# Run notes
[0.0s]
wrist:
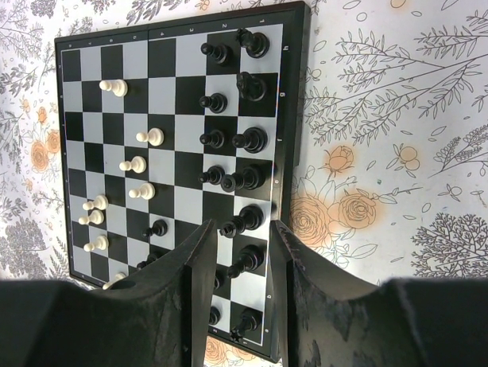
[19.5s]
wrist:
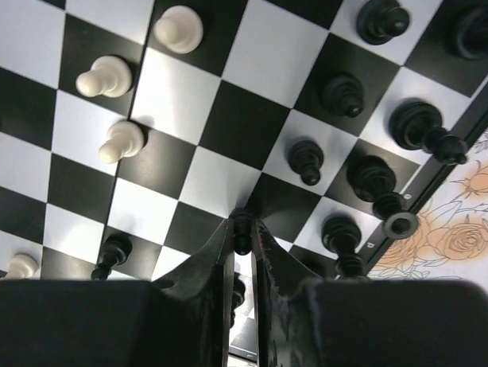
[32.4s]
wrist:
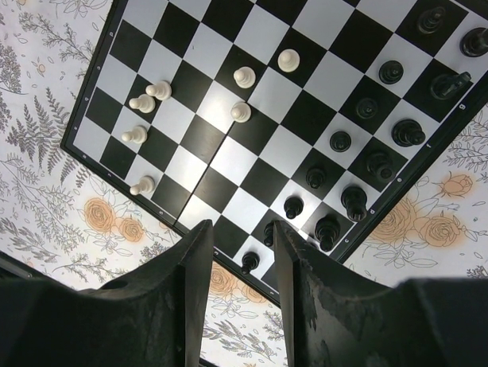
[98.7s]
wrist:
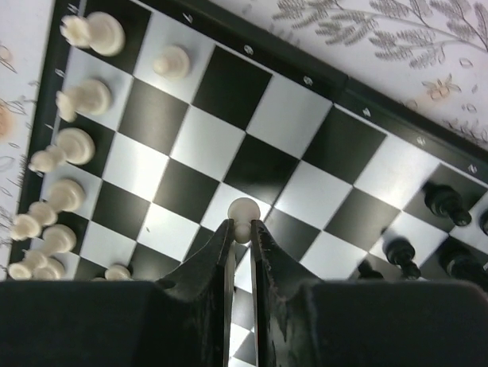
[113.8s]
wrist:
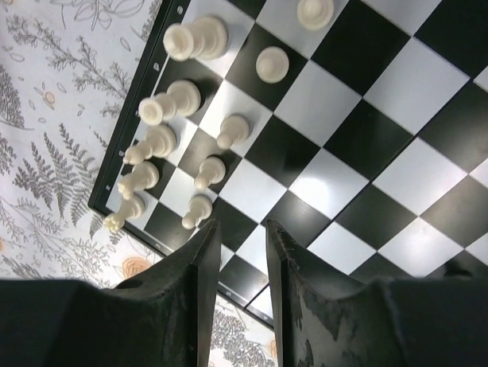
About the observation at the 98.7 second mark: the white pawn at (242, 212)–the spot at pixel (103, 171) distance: 8.9 centimeters
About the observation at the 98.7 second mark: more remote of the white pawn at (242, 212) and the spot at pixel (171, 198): the spot at pixel (171, 198)
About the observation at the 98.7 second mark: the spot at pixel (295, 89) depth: 15.2 centimeters
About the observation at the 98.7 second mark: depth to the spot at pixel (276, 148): 16.4 centimeters
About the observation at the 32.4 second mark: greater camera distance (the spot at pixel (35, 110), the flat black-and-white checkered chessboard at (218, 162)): the spot at pixel (35, 110)
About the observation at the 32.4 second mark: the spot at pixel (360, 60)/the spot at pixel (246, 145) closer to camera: the spot at pixel (360, 60)
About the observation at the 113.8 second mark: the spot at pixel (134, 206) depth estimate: 21.2 centimeters
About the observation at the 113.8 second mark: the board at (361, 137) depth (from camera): 15.8 centimeters
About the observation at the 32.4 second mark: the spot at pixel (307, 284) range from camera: 7.4 centimeters
